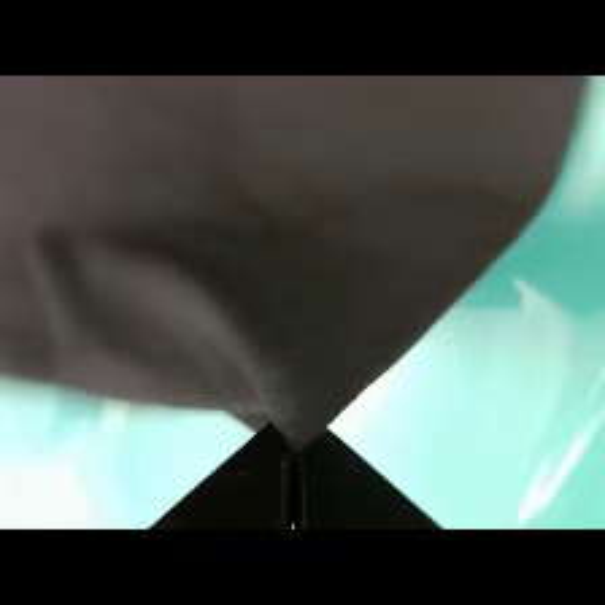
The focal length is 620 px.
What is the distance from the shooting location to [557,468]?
268mm

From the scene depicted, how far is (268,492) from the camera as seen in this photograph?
0.387ft

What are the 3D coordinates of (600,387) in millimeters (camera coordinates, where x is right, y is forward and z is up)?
(137, 252, -21)

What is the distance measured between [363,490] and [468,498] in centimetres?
19.5

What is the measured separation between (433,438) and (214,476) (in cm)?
18.8

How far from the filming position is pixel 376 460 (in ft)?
0.993

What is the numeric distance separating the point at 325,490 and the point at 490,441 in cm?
18.5

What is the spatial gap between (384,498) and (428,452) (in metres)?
0.188

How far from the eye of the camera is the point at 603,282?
24.0 centimetres

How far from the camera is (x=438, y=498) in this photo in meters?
0.295

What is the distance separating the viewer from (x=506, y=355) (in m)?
0.265

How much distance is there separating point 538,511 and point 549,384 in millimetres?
60

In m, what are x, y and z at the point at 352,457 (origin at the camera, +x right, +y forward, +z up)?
(0.019, 0.133, -0.026)

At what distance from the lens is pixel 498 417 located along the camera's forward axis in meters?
0.273

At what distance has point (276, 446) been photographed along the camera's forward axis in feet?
0.457

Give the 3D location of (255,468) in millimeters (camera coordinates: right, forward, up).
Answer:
(-2, 127, -27)

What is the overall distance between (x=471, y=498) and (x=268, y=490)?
20.0 cm

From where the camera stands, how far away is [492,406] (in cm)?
27.3
